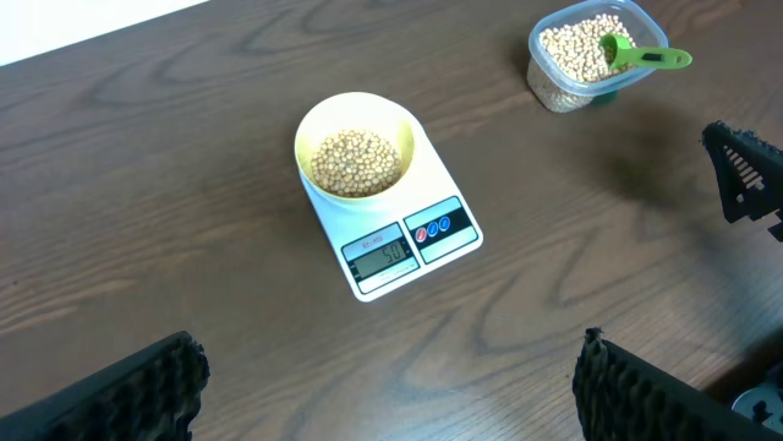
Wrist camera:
How far in front of the end effector tip, along its axis, is the bowl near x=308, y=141 in millimetres? Answer: The gripper's remaining advance to be level with the bowl is 328 mm.
Identify whether the bowl is left or right of the gripper in the image. Answer: With respect to the fingers, the bowl is located on the left.
